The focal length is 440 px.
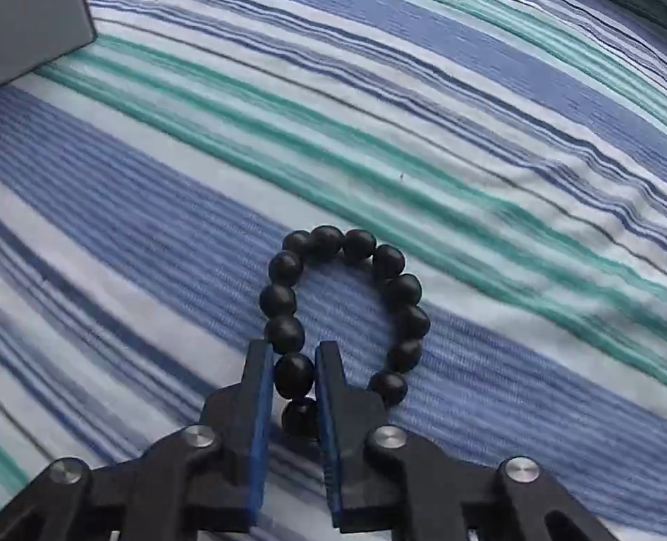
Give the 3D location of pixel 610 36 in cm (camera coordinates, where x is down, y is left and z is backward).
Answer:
(-19.9, -25.6, -28.7)

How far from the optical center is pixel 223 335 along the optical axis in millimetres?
155

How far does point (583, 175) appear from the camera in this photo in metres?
0.208

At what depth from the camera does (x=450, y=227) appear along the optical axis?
0.605 ft

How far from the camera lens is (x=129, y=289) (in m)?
0.158

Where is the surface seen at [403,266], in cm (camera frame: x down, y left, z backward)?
(-0.1, -2.7, -16.6)

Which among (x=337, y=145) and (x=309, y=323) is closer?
(x=309, y=323)

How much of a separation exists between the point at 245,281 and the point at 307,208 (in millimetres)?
42

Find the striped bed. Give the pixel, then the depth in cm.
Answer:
(509, 144), 21.0 cm

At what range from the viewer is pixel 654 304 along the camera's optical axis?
176 millimetres

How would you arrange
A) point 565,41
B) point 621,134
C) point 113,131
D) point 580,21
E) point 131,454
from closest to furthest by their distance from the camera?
point 131,454 → point 113,131 → point 621,134 → point 565,41 → point 580,21

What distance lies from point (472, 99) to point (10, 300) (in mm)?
254

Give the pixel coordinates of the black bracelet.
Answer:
(345, 306)

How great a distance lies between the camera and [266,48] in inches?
8.82

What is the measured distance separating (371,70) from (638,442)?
0.235 meters

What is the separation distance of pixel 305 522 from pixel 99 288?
118mm

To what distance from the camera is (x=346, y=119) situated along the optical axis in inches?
8.06

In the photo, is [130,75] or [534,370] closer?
[534,370]

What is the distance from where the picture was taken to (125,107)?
0.646ft
